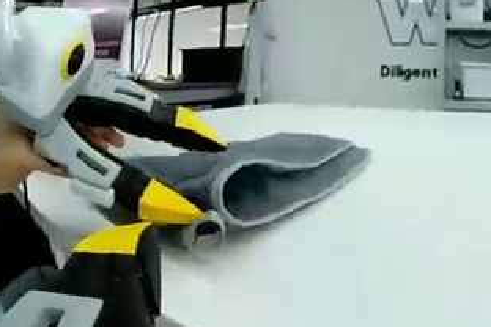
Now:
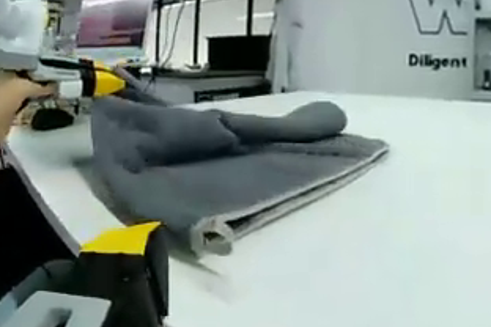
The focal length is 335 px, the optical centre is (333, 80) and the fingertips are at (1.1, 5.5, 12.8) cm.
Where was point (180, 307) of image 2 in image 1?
[176, 298]
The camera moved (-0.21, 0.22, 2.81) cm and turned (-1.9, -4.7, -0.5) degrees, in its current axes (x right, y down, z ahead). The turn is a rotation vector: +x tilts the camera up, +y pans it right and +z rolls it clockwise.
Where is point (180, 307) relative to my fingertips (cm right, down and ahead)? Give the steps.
Match in image 1: (176, 298)
Lens distortion: significant, but it mostly cancels in the depth
Corrected for the turn = (176, 298) rotated by (1.9, 4.7, 0.5) degrees = (209, 274)
Disparity in y = 274 − 307 = -33 px
Pixels from centre = 274 − 80 = 194 px
Depth = (focal length × move down − pixels from centre × move ahead) / disparity = (335 × 0.22 − 194 × 2.81) / (-33) = (73.7 − 545.14) / (-33) = -471.44 / (-33) = 14.3 cm
Right of the camera ≈ -8.7 cm
Down from the camera ≈ 13.0 cm
From the fingertips = (right, down, depth) − fingertips = (-8.7, 13.0, 14.3) − (1.1, 5.5, 12.8) = (-9.8, 7.5, 1.5) cm
Between the fingers? no
